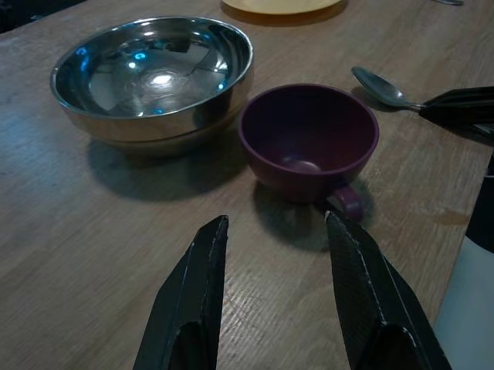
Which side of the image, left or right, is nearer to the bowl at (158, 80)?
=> Left.
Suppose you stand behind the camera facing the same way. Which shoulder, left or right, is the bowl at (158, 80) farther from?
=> Right.
